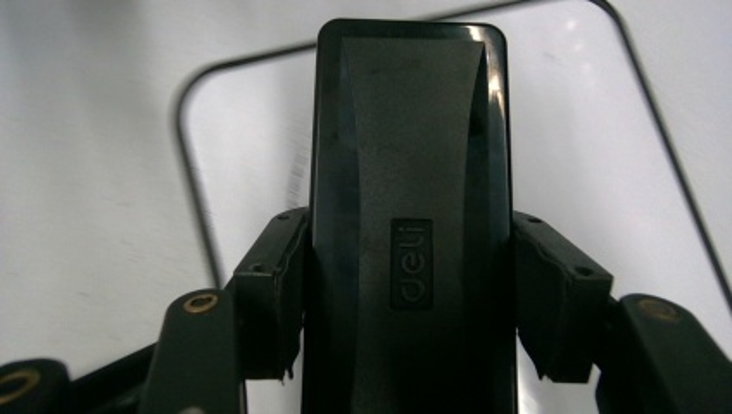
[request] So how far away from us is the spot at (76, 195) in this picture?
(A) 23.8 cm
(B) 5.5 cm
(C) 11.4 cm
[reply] (C)
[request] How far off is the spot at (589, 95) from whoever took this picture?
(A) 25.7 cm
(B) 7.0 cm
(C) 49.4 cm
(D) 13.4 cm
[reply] (D)
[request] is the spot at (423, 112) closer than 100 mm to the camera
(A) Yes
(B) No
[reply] (A)
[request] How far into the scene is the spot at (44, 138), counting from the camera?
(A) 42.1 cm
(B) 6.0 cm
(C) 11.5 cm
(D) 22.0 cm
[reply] (C)
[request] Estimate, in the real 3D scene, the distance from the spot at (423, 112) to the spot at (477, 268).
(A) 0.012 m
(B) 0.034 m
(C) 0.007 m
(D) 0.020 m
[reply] (B)
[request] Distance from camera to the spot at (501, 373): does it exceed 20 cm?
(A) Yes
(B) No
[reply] (B)
